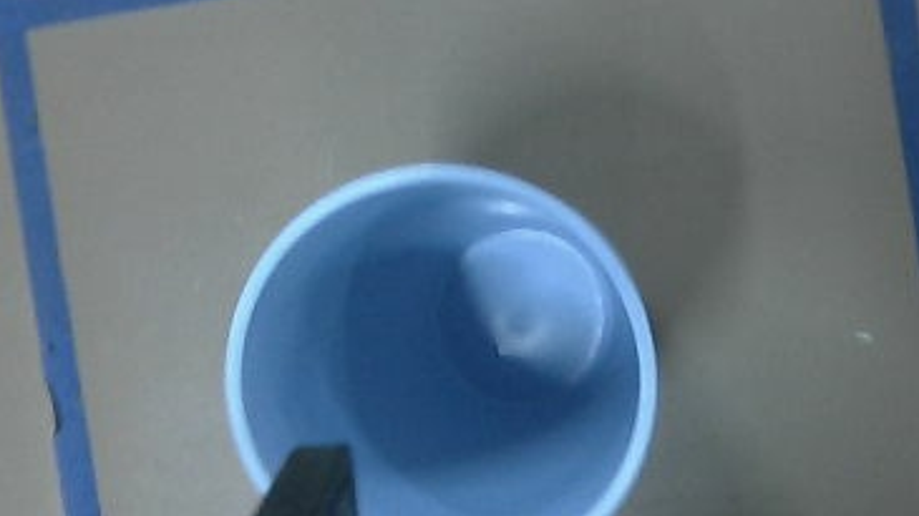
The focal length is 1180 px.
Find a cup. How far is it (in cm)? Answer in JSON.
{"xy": [441, 323], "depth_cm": 31.3}
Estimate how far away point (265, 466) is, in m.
0.226
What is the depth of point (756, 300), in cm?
31.1
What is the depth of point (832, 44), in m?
0.308
